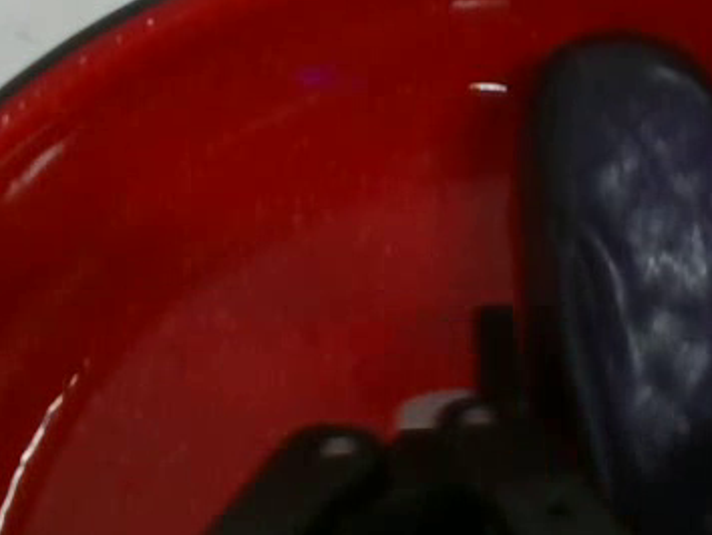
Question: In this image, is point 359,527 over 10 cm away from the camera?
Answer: yes

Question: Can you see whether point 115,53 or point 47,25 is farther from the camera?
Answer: point 47,25

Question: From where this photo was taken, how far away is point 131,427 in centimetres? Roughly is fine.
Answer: 21

